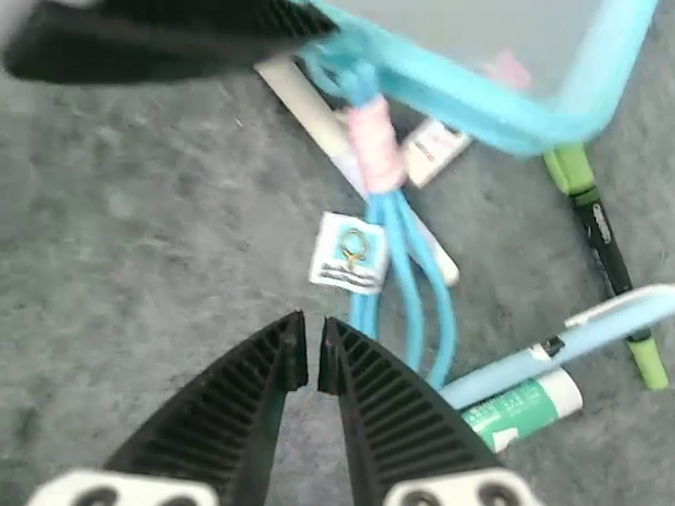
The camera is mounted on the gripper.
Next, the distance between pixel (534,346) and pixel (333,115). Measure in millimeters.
About 125 millimetres
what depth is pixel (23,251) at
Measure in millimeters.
About 186 millimetres
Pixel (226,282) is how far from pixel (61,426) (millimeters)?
About 85 millimetres
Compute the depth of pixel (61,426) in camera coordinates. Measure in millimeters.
About 194 millimetres
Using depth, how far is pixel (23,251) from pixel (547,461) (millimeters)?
About 232 millimetres
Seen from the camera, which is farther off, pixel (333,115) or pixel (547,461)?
Pixel (547,461)
